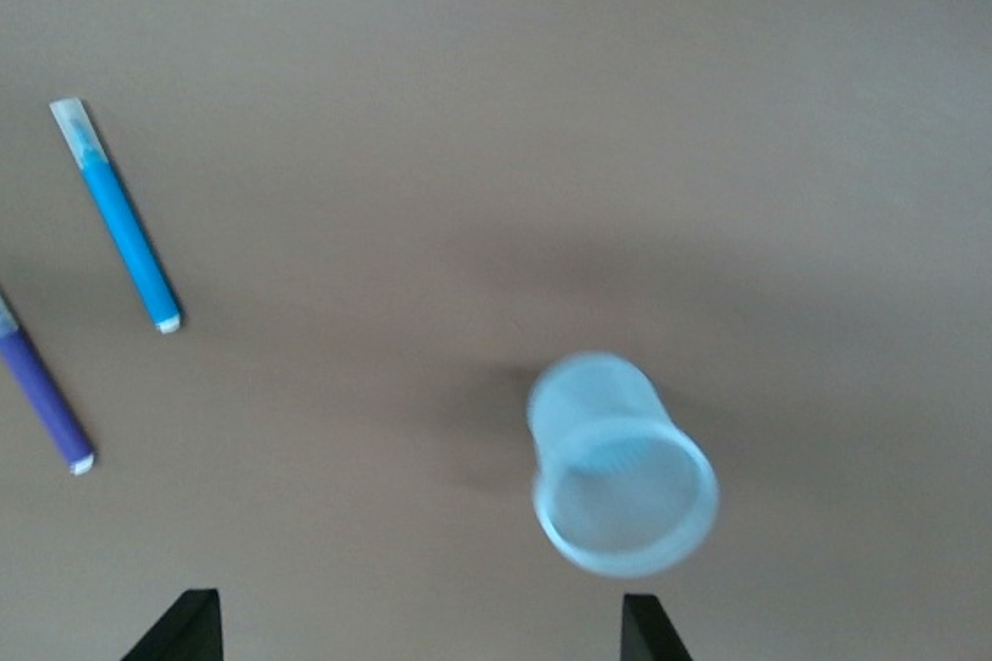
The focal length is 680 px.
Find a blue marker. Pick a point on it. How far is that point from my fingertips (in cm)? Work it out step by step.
Where the fingertips would meet: pixel (428, 610), depth ≈ 16.4 cm
Blue marker: pixel (120, 213), depth ≈ 38.0 cm
Ahead = object depth - fingertip depth = 38.0 - 16.4 = 21.6 cm
Right of the fingertips ≈ -18.8 cm
Down from the fingertips ≈ -14.4 cm
Distance = √(ahead² + right² + down²) = √(21.6² + (-18.8)² + (-14.4)²) = 32.1 cm
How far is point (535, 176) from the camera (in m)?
0.381
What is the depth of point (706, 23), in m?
0.352
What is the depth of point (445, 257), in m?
0.399
